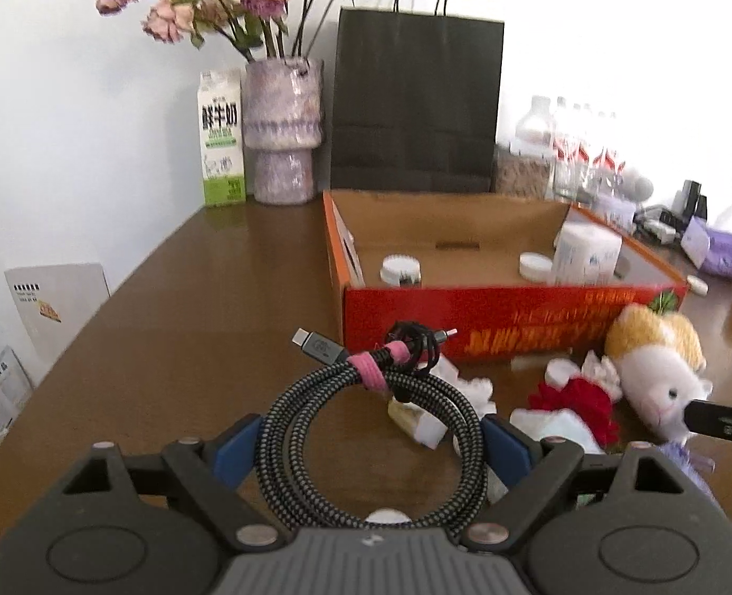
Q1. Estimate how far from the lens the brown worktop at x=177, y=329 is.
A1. 0.319m from the camera.

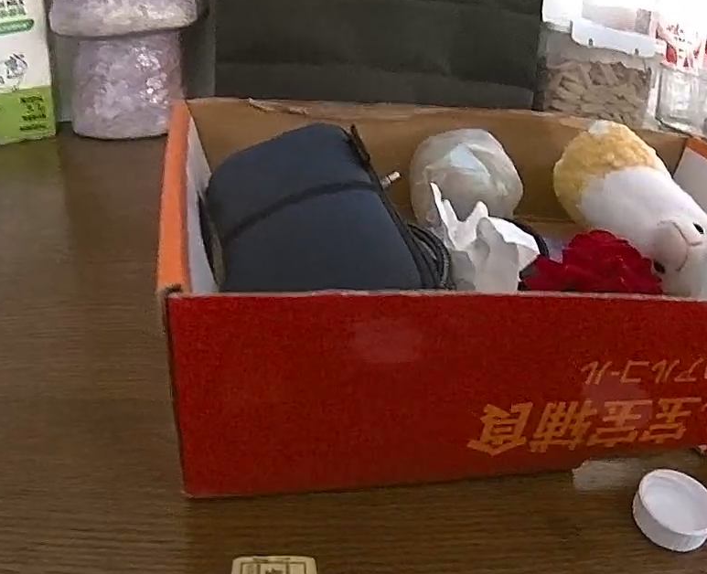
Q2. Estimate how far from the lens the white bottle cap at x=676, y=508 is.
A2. 0.196m from the camera.

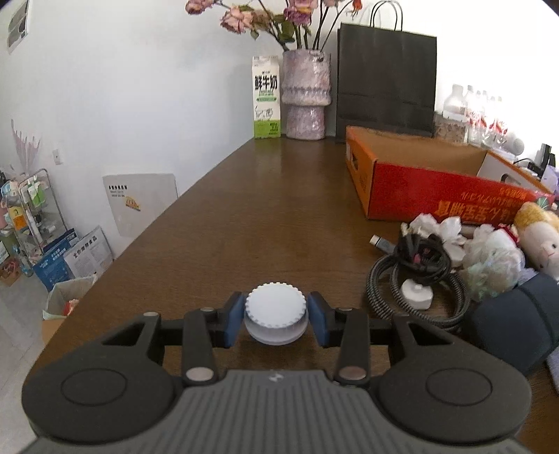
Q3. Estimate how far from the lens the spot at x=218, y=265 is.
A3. 0.235m from the camera.

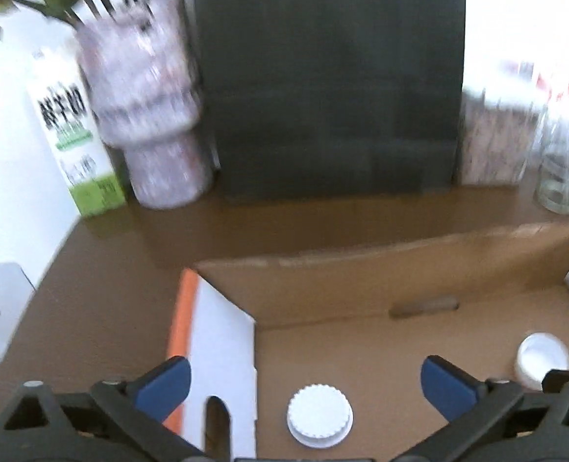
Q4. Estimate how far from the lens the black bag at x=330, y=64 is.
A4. 0.322m from the camera.

